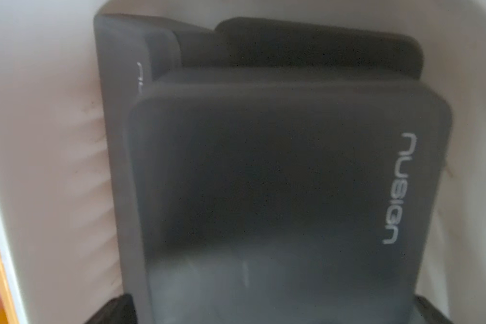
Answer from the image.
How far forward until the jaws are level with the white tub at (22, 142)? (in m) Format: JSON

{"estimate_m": 0.041}

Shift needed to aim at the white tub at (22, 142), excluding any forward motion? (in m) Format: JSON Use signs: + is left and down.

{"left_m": 0.091, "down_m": -0.031}

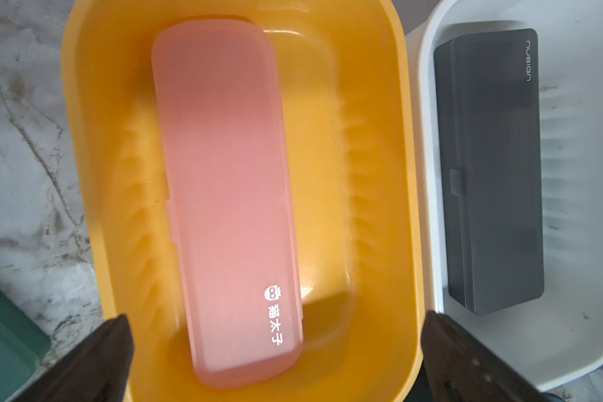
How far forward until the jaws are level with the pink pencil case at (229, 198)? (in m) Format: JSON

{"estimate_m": 0.093}

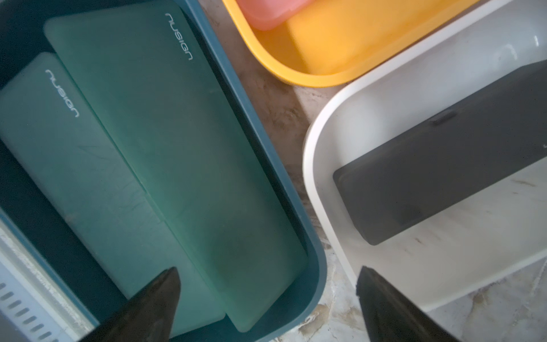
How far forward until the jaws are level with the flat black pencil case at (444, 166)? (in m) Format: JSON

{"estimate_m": 0.083}

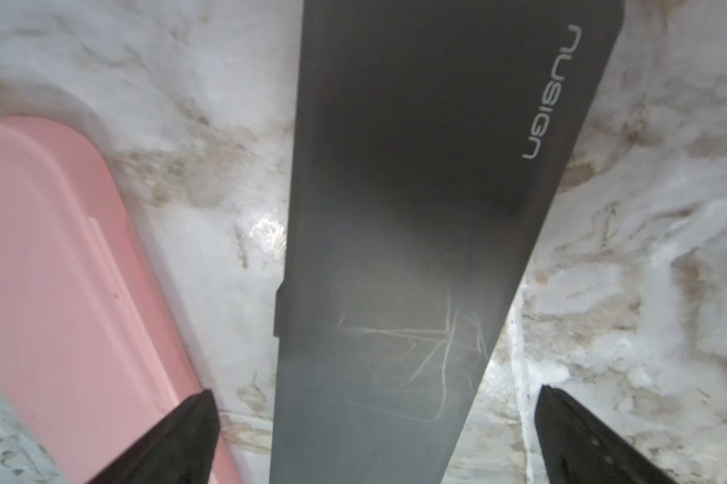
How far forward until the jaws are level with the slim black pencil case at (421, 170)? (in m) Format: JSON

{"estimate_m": 0.018}

